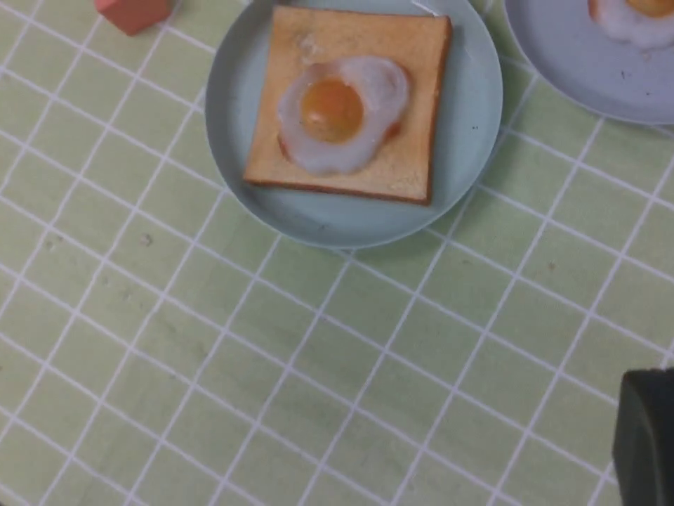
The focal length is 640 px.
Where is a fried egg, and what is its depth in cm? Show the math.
Location: (344, 100)
Edges: (279, 118), (403, 111)
Size in pixels = sqrt((403 - 279)^2 + (118 - 111)^2) = 124 px
True size: about 7.7 cm
Depth = focal length * true size / size in pixels = 640 * 7.7 / 124 = 39.7 cm
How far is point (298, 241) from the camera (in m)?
0.385
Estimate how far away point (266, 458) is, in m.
0.390
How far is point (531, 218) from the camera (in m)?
0.387
